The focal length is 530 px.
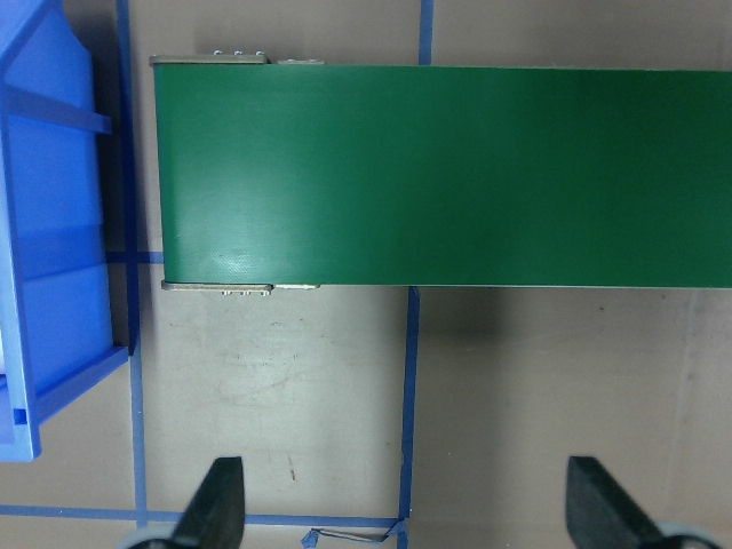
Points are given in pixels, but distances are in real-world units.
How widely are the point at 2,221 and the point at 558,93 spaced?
357 mm

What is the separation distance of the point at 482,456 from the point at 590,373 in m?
0.12

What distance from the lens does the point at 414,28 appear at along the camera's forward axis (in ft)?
1.38

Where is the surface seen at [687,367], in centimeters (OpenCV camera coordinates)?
(27.9, 8.0, 46.3)

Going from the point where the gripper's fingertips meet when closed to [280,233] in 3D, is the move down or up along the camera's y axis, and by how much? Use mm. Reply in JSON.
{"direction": "up", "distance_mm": 88}

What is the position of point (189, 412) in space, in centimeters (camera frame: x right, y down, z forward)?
(-15.9, 12.0, 47.0)

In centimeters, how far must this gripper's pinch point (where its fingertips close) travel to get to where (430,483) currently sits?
34.8

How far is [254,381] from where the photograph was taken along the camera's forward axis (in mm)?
466

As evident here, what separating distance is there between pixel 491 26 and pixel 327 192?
193 mm

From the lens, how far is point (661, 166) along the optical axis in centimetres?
37.0

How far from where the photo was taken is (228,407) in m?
0.47

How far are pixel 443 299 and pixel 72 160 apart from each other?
1.007 ft

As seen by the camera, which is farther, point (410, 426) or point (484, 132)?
point (410, 426)

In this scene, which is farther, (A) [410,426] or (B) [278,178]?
(A) [410,426]

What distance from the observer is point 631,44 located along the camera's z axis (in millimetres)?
420

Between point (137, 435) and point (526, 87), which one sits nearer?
point (526, 87)

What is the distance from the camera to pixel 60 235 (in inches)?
14.71

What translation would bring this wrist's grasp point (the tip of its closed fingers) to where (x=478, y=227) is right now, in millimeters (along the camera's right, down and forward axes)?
(65, -93, 215)

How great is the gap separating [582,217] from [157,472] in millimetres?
419

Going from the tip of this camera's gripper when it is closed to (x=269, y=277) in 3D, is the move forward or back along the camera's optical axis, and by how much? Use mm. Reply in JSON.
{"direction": "forward", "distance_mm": 219}

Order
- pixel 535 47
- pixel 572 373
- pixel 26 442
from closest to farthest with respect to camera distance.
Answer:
pixel 26 442
pixel 535 47
pixel 572 373

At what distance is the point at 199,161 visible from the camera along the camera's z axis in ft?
1.21

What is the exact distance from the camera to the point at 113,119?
431 millimetres

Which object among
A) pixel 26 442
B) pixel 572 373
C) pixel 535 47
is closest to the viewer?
pixel 26 442

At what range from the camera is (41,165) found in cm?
34.9

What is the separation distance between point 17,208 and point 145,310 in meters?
0.15

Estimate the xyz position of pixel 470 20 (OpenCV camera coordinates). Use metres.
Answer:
(0.080, -0.203, 0.418)
